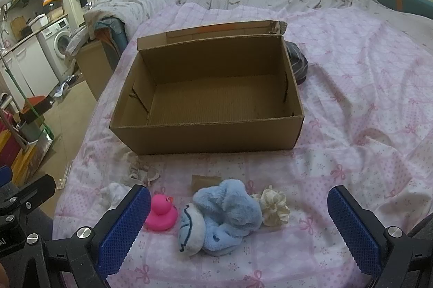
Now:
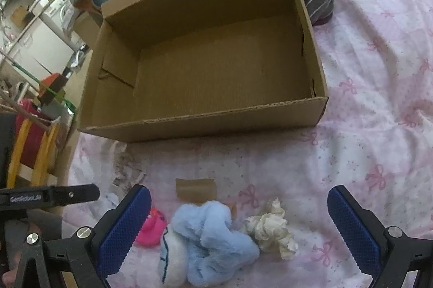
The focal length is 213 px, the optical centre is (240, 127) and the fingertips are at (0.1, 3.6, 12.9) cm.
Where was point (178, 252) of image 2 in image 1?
[198, 220]
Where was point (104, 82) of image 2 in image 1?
[132, 99]
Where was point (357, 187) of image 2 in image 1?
[325, 179]
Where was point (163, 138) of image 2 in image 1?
[174, 152]
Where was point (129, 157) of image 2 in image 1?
[144, 163]
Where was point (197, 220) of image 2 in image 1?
[219, 191]
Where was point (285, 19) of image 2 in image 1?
[272, 77]
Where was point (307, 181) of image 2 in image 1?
[290, 175]
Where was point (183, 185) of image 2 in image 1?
[199, 178]
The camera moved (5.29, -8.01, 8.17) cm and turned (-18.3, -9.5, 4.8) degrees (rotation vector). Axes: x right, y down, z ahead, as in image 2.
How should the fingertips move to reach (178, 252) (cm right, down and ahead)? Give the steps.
Match in image 1: (198, 220)
Lens distortion: too large to triangulate
Depth ≈ 15.7 cm
Right of the camera ≈ -5.5 cm
Down from the camera ≈ 10.9 cm
From the fingertips = (right, down, depth) - fingertips = (-5.5, 10.9, 15.7) - (0.1, 3.6, 12.9) = (-5.6, 7.3, 2.8) cm
Between the fingers? no
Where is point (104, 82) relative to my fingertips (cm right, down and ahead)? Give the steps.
Match in image 1: (132, 99)
Lens distortion: too large to triangulate
Depth ≈ 25.8 cm
Right of the camera ≈ -19.8 cm
Down from the camera ≈ -6.6 cm
From the fingertips = (right, down, depth) - fingertips = (-19.8, -6.6, 25.8) - (0.1, 3.6, 12.9) = (-19.9, -10.2, 12.9) cm
Between the fingers? no
